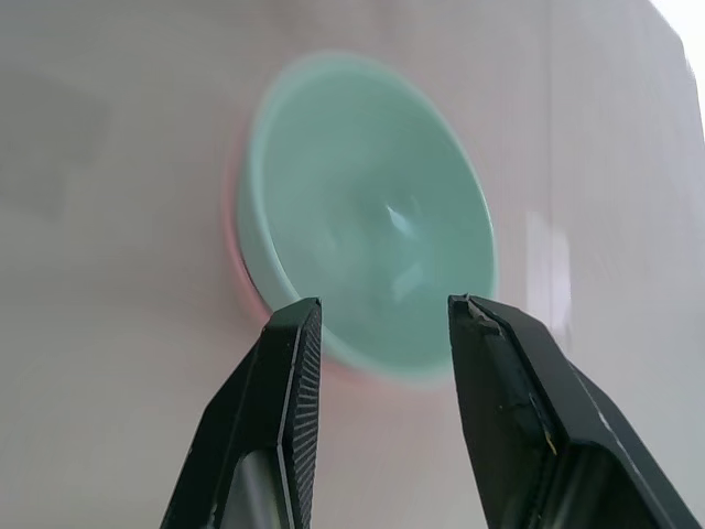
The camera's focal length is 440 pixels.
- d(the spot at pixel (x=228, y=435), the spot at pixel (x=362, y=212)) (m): 0.180
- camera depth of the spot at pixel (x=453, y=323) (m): 0.094
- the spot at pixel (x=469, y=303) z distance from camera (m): 0.090
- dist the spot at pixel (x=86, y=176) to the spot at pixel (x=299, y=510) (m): 0.178
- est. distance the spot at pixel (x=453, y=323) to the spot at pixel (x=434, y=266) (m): 0.146
